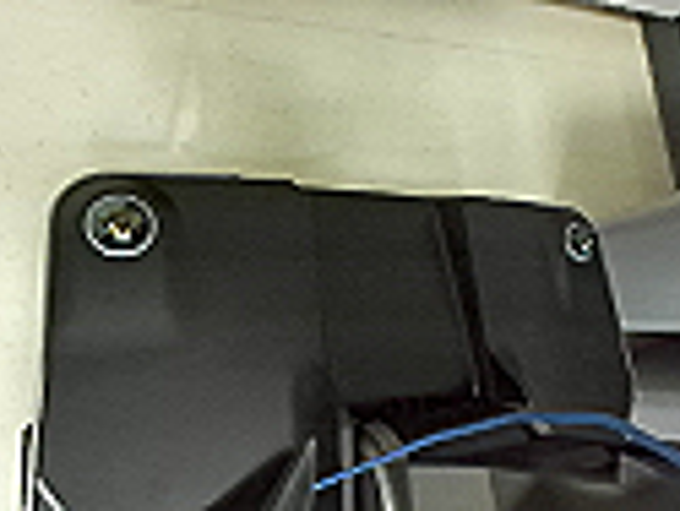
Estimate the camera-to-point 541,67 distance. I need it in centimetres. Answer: 108.1
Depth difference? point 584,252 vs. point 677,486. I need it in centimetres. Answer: 52.6
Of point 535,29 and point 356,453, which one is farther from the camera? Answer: point 535,29
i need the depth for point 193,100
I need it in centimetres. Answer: 76.9
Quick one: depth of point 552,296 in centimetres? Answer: 59.2
